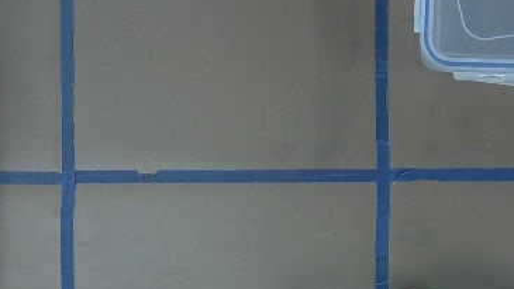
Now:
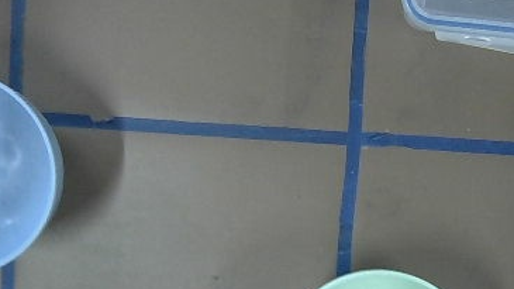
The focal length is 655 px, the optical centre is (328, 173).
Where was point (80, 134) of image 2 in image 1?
[130, 189]
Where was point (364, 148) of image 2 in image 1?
[393, 184]
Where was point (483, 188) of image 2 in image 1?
[508, 213]
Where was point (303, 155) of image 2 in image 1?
[337, 194]
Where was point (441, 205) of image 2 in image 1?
[470, 231]
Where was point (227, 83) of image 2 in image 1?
[263, 133]
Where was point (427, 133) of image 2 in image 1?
[451, 165]
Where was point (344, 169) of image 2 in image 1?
[376, 205]
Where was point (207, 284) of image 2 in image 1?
out of view
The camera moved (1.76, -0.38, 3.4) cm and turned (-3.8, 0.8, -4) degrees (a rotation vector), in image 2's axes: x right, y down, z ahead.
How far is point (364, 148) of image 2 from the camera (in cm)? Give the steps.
Match in image 1: (393, 184)
Lens distortion: small
Without the rotation = (393, 184) rotated by (3.8, -0.8, 4) degrees = (384, 145)
Shift in x = 384 − 364 = 20 px
Pixels from centre = 384 − 328 = 56 px
Depth = (focal length × move right − pixels from centre × move ahead) ÷ shift = (655 × 1.76 − 56 × 3.4) ÷ 20 = (1152.8 − 190.4) ÷ 20 = 962.4 ÷ 20 = 48.1 cm
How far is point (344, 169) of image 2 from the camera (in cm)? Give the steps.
Match in image 1: (376, 205)
Lens distortion: small
Without the rotation = (376, 205) rotated by (3.8, -0.8, 4) degrees = (366, 165)
Shift in x = 366 − 344 = 22 px
Pixels from centre = 366 − 328 = 38 px
Depth = (focal length × move right − pixels from centre × move ahead) ÷ shift = (655 × 1.76 − 38 × 3.4) ÷ 22 = (1152.8 − 129.2) ÷ 22 = 1023.6 ÷ 22 = 46.5 cm
